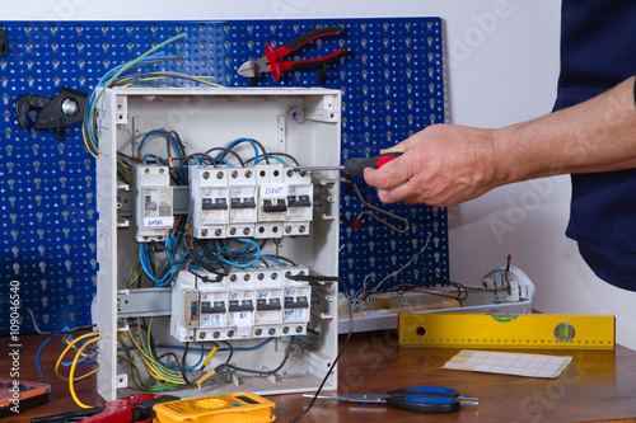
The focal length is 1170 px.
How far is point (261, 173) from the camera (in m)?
1.397
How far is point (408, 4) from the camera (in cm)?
182.2
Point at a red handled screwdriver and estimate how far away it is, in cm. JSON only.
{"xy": [356, 164], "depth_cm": 134.7}
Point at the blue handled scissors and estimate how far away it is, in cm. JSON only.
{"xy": [412, 399], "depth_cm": 135.0}
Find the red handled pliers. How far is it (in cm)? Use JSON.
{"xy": [293, 64], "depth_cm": 170.8}
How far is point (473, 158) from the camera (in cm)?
123.2
